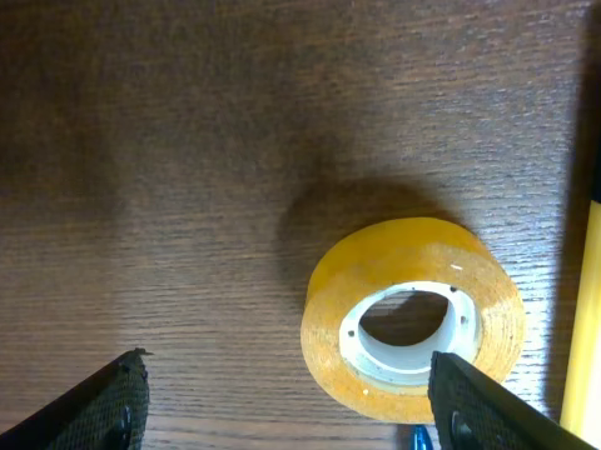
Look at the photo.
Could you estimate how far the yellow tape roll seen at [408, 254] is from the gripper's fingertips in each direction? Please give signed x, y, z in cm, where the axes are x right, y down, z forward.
(2.8, -2.8, 0.1)

